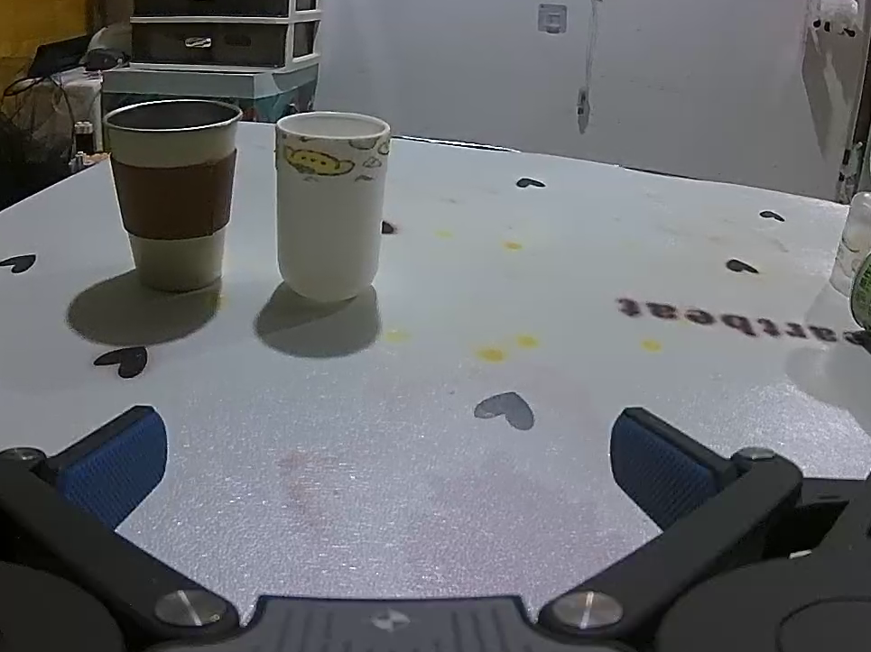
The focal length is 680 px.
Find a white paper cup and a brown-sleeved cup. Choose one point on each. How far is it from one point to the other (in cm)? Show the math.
White paper cup: at (332, 157), depth ≈ 33.3 cm
Brown-sleeved cup: at (171, 153), depth ≈ 33.7 cm
Difference across the image ≈ 8.5 cm
Depth difference = 33.7 − 33.3 = 0.4 cm
Distance = √(difference across the image² + depth difference²) = √(8.5² + 0.4²) = 8.5 cm
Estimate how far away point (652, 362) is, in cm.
33.6
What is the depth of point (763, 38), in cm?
107.8
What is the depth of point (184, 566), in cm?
20.0
